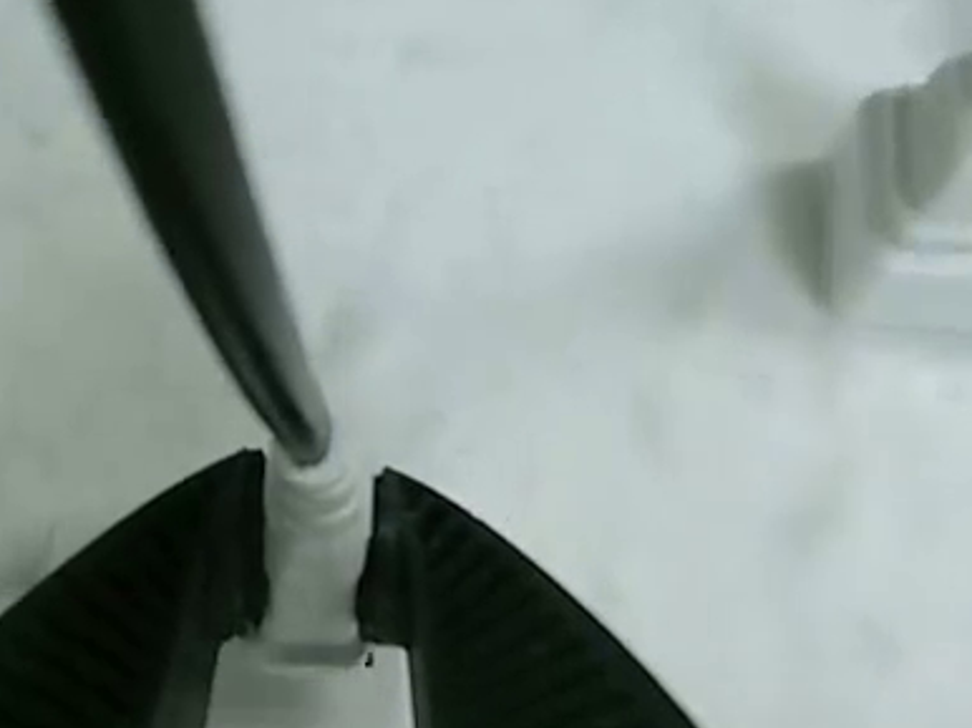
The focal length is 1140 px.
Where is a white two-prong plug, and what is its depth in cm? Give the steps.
Pixel: (308, 575)
Edge pixels: (266, 550), (364, 554)
Size in the image = sqrt((364 - 266)^2 + (554 - 550)^2) = 98 px
Physical size: about 1.1 cm
Depth = focal length * physical size / size in the image = 1140 * 1.1 / 98 = 12.8 cm
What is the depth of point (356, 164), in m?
0.188
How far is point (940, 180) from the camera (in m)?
0.146
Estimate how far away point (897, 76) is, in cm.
18.6
